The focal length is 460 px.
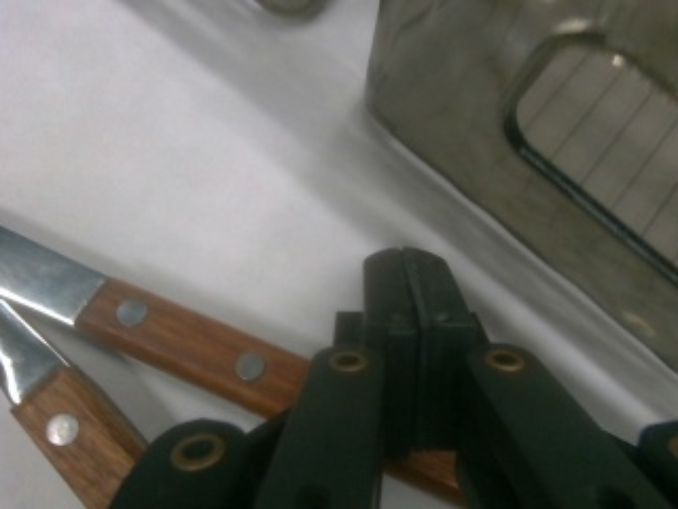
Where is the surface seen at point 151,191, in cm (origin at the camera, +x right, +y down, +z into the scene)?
(-4.7, -1.6, 11.7)

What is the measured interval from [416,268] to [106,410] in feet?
0.225

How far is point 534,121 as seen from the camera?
0.410 ft

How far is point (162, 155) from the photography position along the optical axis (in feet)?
0.392

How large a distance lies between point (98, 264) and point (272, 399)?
54 mm

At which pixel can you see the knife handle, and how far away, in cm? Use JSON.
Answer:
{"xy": [187, 346], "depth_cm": 9.8}

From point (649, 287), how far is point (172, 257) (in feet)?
0.351

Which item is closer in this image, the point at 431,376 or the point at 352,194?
the point at 431,376

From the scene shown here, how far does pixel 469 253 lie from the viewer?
4.60 inches

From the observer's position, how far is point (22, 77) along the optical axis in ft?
0.403

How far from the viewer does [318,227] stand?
117 mm

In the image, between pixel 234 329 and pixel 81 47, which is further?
pixel 81 47

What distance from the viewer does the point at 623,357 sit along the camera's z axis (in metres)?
0.112

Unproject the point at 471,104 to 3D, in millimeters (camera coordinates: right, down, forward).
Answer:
(26, -29, 89)

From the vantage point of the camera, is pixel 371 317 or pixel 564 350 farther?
pixel 564 350

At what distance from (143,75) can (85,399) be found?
3.25 inches

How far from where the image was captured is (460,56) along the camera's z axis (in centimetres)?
8.1

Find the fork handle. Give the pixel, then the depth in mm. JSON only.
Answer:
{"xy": [70, 435], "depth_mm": 92}

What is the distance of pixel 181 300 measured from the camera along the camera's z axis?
11.2 cm
